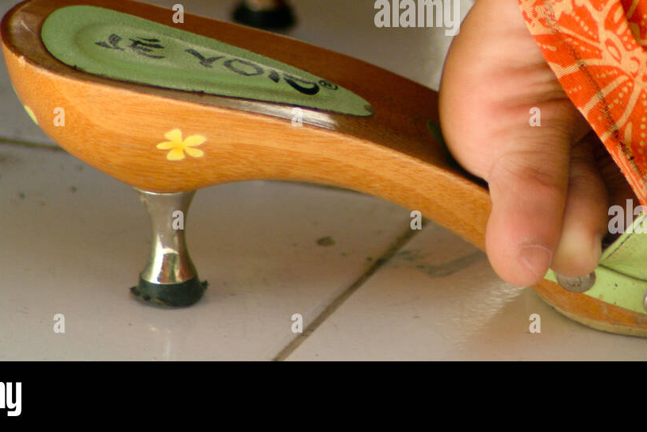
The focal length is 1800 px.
[request] For this photo, is the spot at (306,5) or the wooden mule sandal at (279,133) closer to the camera?
[A] the spot at (306,5)
[B] the wooden mule sandal at (279,133)
[reply] [B]
[request] How far into the scene is the black heel tip at (170,293), counting from the camera?
[A] 110.7 cm
[B] 51.6 cm
[C] 35.2 cm
[D] 75.6 cm
[reply] [B]
[request] Tell me the distance from the viewpoint to the silver metal heel at (169,253).
[A] 51.3 cm
[B] 17.9 cm
[C] 10.6 cm
[D] 30.3 cm
[reply] [A]
